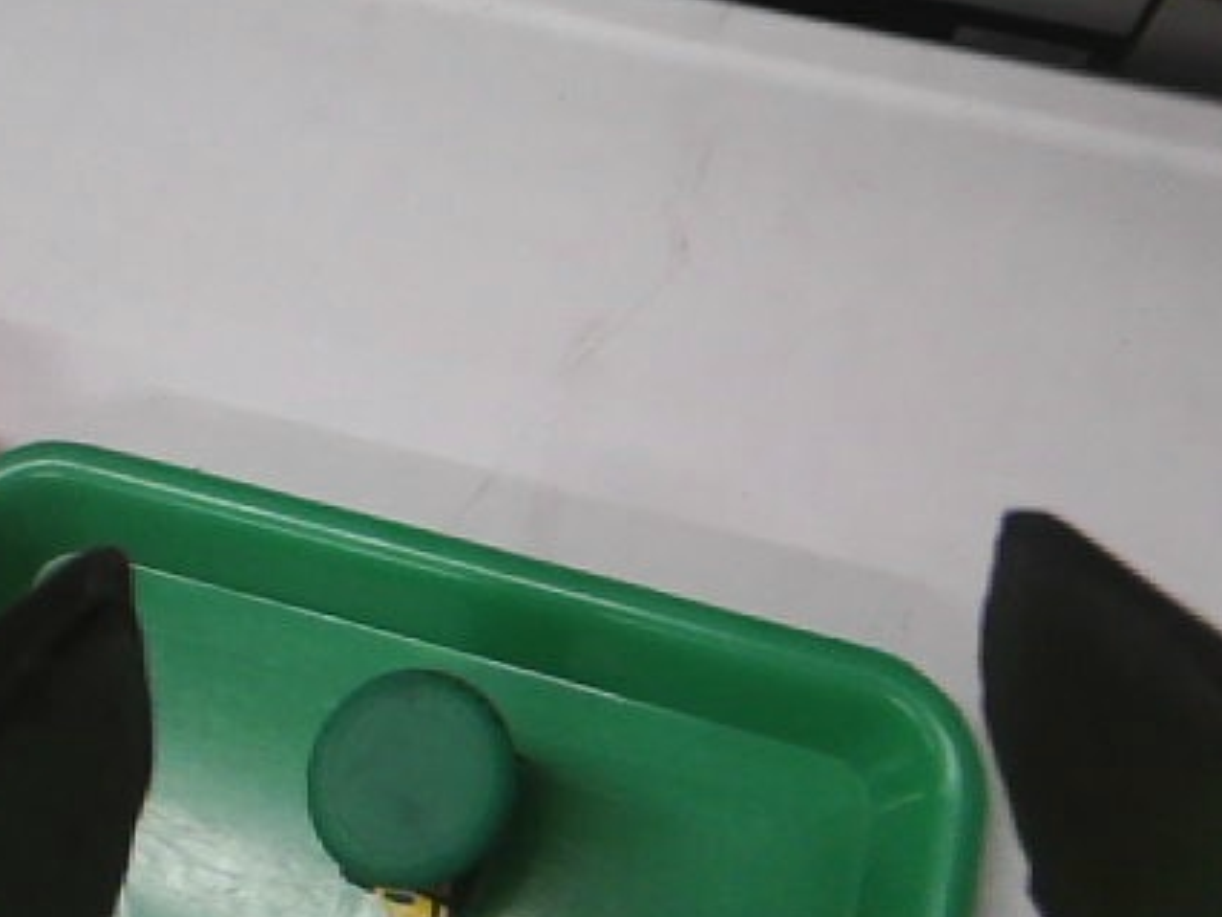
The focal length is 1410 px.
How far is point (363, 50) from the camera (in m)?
0.43
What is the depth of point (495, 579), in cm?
32.8
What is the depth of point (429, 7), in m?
0.44
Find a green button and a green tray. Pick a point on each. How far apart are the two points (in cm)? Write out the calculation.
Green button: pixel (415, 771), depth ≈ 26.1 cm
Green tray: pixel (751, 800), depth ≈ 33.0 cm
Gap in the image plane ≈ 7.8 cm
Depth gap = 33.0 − 26.1 = 6.9 cm
Distance = √(gap in the image plane² + depth gap²) = √(7.8² + 6.9²) = 10.4 cm
